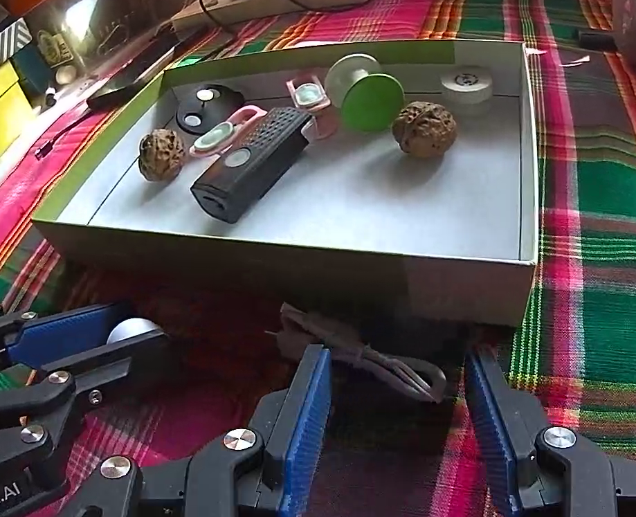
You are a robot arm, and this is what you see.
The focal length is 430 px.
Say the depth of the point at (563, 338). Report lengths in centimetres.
Its depth is about 12.2 cm.
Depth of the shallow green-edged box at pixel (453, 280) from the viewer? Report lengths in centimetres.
I'd say 11.8 cm.
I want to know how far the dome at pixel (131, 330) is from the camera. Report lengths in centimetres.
About 14.4 cm.
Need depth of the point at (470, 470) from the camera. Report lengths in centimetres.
It's roughly 10.7 cm from the lens.
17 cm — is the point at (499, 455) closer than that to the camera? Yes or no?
Yes
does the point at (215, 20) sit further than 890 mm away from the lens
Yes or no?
No
